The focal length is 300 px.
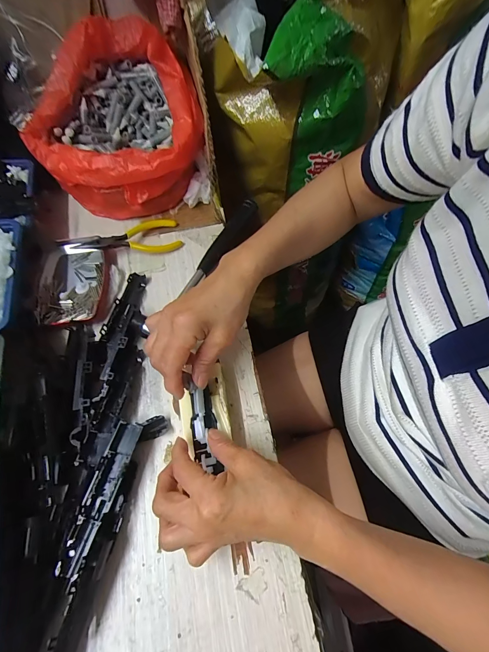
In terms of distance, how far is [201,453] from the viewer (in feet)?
0.875

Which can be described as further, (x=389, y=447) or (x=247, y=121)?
(x=247, y=121)

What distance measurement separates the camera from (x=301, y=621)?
227mm

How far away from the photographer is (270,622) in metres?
0.227

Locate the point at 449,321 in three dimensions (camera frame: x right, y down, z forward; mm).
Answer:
(148, -2, 212)

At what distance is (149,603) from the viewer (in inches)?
9.30

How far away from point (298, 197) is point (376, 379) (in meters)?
0.216

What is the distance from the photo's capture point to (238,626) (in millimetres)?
227

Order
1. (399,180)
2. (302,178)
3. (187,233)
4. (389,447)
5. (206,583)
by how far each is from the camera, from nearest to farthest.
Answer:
(206,583) → (399,180) → (389,447) → (187,233) → (302,178)

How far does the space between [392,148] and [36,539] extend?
43.6cm

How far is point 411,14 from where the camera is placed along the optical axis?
0.391 m

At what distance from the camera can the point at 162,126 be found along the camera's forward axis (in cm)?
42.8

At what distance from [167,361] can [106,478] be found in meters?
0.127

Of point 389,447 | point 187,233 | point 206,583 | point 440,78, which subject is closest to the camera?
point 440,78

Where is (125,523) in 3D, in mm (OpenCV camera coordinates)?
(-107, 178, 262)

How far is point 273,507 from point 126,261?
333 mm

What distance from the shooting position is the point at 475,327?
0.640ft

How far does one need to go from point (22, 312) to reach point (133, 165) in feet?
0.685

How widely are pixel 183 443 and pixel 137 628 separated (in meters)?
0.149

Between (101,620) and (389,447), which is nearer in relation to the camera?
(101,620)

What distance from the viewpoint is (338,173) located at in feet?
1.084

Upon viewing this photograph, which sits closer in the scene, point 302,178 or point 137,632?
point 137,632

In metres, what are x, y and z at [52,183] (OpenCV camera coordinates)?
(-0.271, -0.200, 0.445)
